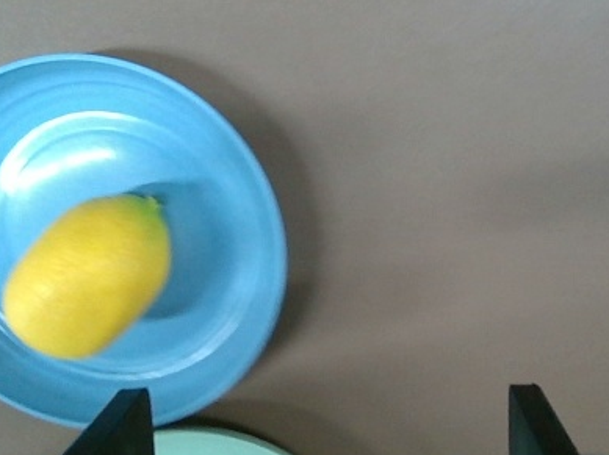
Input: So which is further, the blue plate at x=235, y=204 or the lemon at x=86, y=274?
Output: the blue plate
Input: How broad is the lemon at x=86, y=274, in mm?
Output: around 56 mm
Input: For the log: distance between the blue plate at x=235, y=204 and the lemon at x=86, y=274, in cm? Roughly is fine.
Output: around 8 cm
